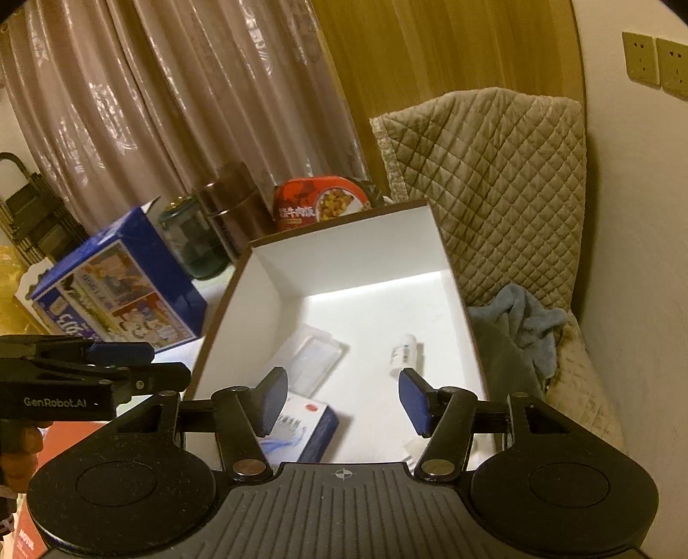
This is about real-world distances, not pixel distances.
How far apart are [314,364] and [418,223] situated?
216 mm

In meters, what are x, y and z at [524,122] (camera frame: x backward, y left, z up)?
(-0.437, -0.318, 0.307)

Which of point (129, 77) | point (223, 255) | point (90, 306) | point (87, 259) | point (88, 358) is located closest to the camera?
point (88, 358)

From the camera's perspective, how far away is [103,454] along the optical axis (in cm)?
5.0

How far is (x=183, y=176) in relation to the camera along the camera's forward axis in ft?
4.306

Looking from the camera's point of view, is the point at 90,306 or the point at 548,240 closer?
the point at 90,306

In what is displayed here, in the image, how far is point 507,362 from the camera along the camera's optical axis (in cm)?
48.8

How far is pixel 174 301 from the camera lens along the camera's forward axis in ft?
1.506

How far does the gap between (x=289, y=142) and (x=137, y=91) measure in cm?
80.7

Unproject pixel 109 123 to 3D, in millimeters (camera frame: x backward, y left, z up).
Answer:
(-1126, 1180, 878)

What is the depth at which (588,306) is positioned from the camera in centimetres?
66.9

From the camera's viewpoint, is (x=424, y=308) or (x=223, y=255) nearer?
(x=424, y=308)

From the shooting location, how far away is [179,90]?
3.497ft

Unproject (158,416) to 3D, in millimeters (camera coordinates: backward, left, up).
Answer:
(-75, 51, -33)

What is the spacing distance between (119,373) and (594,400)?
2.450ft

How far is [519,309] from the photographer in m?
0.567

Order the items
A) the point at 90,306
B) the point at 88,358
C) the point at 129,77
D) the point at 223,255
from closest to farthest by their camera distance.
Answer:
the point at 88,358 → the point at 90,306 → the point at 223,255 → the point at 129,77

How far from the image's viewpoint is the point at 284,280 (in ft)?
1.517

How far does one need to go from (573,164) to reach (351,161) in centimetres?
107.1

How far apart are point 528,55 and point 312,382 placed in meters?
0.665

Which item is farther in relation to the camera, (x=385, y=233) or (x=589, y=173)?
(x=589, y=173)

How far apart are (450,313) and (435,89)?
0.395m

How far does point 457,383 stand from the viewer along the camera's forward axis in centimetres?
30.9
